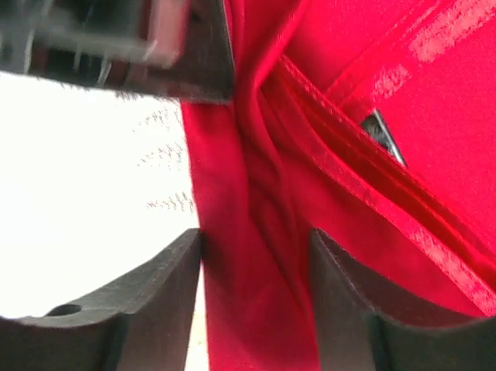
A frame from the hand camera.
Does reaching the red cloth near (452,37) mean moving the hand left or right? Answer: right
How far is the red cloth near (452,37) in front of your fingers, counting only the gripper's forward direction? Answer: 40 mm
